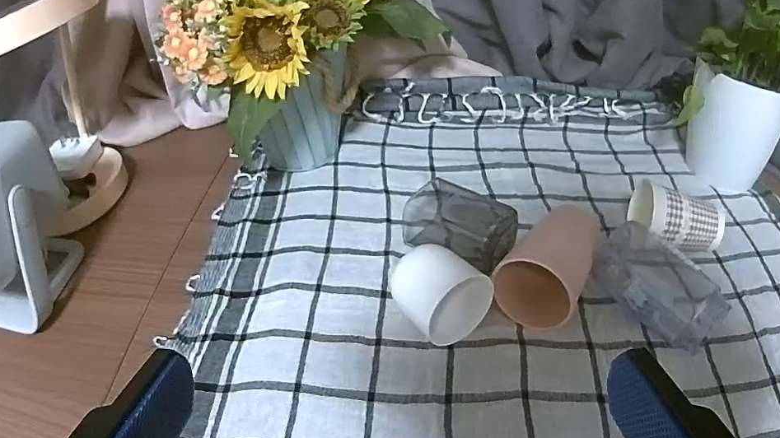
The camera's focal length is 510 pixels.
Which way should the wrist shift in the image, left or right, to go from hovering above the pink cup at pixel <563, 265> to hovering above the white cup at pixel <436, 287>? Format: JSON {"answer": "left"}
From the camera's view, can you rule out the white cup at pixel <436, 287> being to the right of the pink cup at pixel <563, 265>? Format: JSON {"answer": "yes"}
